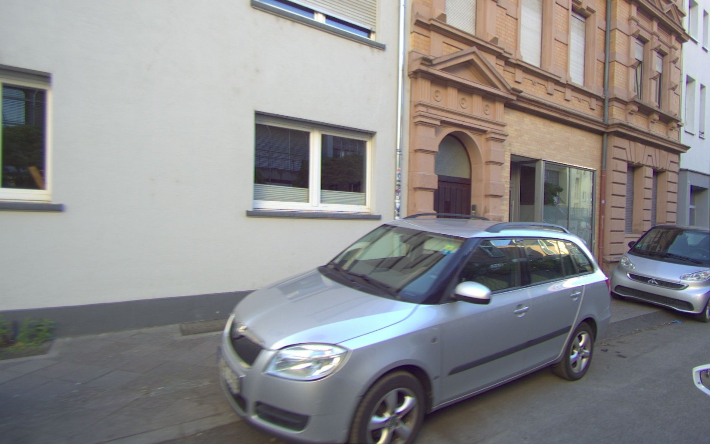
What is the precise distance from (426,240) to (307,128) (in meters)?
3.53

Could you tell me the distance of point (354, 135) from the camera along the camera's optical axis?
644 centimetres

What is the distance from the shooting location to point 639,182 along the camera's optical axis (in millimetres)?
11554

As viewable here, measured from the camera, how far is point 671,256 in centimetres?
667

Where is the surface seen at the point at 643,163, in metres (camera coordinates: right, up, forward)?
(9.14, 1.88, 11.66)

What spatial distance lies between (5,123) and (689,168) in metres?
19.7

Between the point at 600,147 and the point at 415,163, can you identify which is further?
the point at 600,147

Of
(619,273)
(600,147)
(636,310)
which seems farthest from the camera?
(600,147)

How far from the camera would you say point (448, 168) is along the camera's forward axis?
8446 mm

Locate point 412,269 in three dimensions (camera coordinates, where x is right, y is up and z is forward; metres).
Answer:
(0.63, -0.49, 4.13)

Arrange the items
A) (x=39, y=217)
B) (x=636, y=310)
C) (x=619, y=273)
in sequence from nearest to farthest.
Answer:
(x=39, y=217), (x=636, y=310), (x=619, y=273)

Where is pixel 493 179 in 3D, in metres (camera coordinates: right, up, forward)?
(2.91, 0.94, 7.80)

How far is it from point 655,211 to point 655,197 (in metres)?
0.45

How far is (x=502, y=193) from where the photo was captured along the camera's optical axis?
8242mm

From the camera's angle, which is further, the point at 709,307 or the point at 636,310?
the point at 709,307

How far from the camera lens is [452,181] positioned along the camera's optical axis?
7833mm

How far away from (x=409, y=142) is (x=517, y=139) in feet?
10.9

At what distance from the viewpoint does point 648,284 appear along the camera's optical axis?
661 centimetres

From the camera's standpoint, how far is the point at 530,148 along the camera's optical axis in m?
8.76

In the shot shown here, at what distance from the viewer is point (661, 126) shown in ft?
40.7

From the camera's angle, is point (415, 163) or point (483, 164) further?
point (483, 164)

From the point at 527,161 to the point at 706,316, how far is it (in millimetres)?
4847

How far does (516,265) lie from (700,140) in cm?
1792
